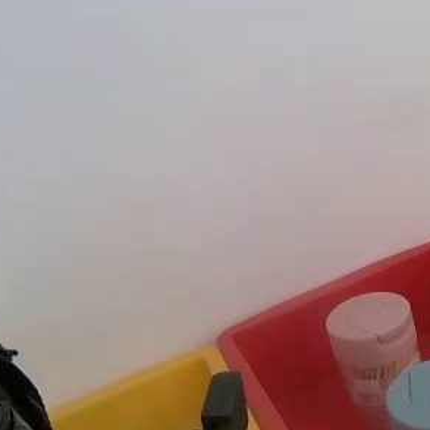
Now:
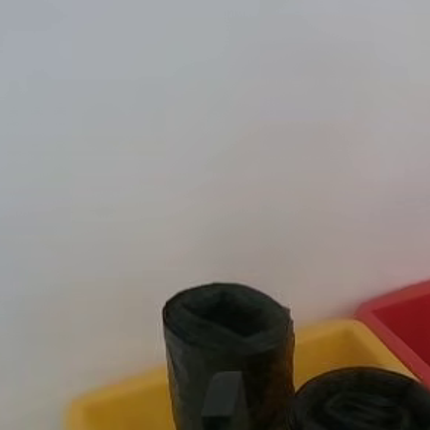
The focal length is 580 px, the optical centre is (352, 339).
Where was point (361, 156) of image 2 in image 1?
[162, 186]
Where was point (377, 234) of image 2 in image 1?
[213, 258]
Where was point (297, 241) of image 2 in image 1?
[117, 281]
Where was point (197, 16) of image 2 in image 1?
out of view
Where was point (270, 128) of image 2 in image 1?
[46, 180]
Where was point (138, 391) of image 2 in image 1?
out of view
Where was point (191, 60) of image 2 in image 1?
out of view
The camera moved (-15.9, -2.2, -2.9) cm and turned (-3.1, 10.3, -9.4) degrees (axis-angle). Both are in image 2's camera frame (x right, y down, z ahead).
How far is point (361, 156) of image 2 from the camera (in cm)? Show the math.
Same point in image 1: (162, 186)
Lens distortion: small
With the camera's turn undone = (162, 186) rotated by (3.1, -10.3, 9.4) degrees = (68, 98)
Disparity in x = 68 - 361 = -293 px
Pixels from centre = 68 - 352 = -284 px
Depth = (focal length * move right - pixels from centre * move ahead) / disparity = (580 * (-15.9) - (-284) * (-2.9)) / (-293) = (-9222 - 823.6) / (-293) = -10045.6 / (-293) = 34.3 cm
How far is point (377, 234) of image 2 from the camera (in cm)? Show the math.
Same point in image 1: (213, 258)
Lens distortion: small
With the camera's turn undone = (213, 258) rotated by (3.1, -10.3, 9.4) degrees = (114, 188)
Disparity in x = 114 - 377 = -263 px
Pixels from centre = 114 - 352 = -238 px
Depth = (focal length * move right - pixels from centre * move ahead) / disparity = (580 * (-15.9) - (-238) * (-2.9)) / (-263) = (-9222 - 690.2) / (-263) = -9912.2 / (-263) = 37.7 cm
